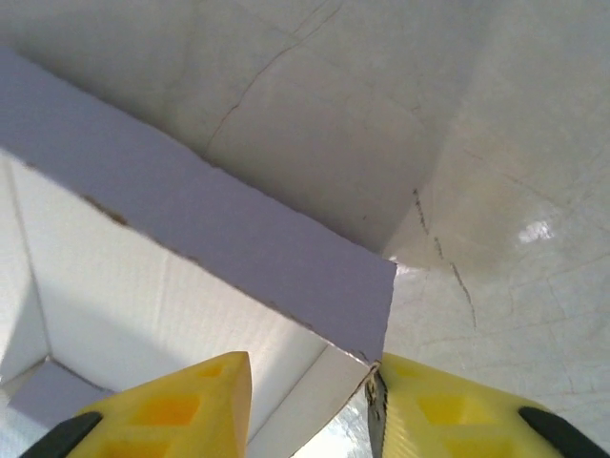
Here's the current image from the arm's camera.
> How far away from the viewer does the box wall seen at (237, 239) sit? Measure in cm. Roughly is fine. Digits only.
9
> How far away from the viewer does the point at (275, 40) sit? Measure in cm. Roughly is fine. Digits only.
8
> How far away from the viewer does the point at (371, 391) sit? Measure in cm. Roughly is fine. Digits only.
9
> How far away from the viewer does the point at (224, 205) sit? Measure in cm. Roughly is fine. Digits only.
9
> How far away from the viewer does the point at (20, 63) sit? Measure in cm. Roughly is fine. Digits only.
10
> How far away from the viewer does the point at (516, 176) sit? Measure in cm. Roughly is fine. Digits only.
8
